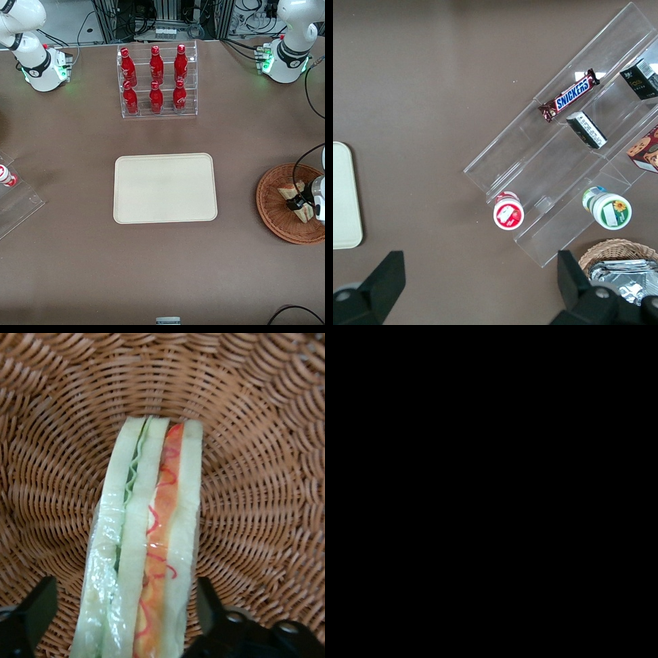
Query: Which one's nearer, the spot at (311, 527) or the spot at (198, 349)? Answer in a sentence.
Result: The spot at (198, 349) is the nearer one.
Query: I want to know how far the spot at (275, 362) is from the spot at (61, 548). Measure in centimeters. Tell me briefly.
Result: ~19.4cm
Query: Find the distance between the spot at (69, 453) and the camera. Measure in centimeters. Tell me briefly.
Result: Looks like 18.3cm.
